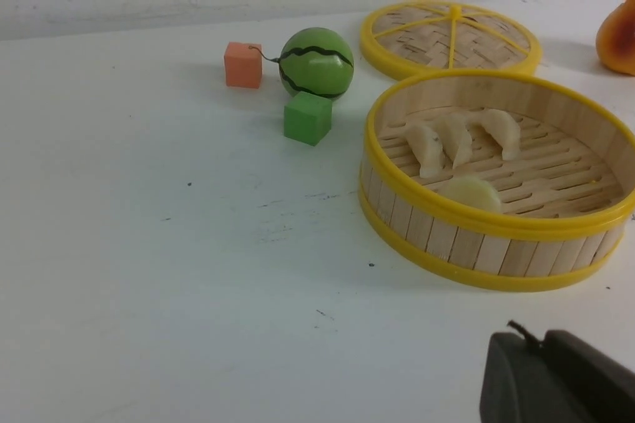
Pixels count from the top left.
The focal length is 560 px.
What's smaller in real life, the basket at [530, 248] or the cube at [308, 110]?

The cube

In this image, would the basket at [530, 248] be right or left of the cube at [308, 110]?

Right

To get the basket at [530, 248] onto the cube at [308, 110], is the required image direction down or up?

Up

